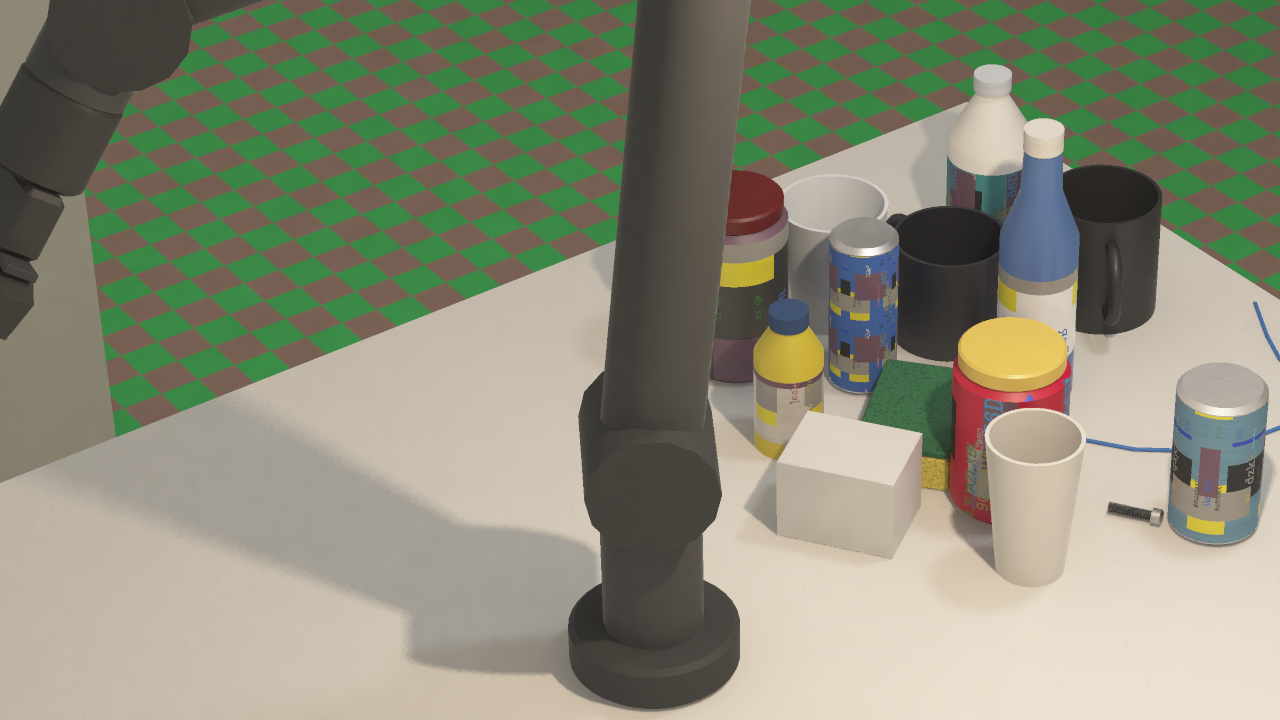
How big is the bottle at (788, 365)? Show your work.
Physical size ≈ 11.0 cm
Opposite edges: (788, 299), (788, 441)
Apparent size = 441 − 299 = 142 px
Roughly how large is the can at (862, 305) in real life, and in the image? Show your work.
Physical size ≈ 14.1 cm
Opposite edges: (862, 394), (864, 217)
Apparent size = √((864 − 862)² + (394 − 217)²) = 177 px
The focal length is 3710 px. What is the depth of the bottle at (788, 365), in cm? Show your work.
Distance from the camera = focal length × physical size / apparent size = 3710 × 11.0 / 142 = 287.4 cm
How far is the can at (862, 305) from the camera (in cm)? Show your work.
Distance from the camera = focal length × physical size / apparent size = 3710 × 14.1 / 177 = 295.5 cm
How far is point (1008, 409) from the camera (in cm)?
266.5
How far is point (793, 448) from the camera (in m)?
2.703
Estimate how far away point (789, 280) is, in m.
2.943
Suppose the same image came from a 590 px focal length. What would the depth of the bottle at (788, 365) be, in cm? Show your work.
Distance from the camera = focal length × physical size / apparent size = 590 × 11.0 / 142 = 45.7 cm
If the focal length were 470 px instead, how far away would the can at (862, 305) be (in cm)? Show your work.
Distance from the camera = focal length × physical size / apparent size = 470 × 14.1 / 177 = 37.4 cm
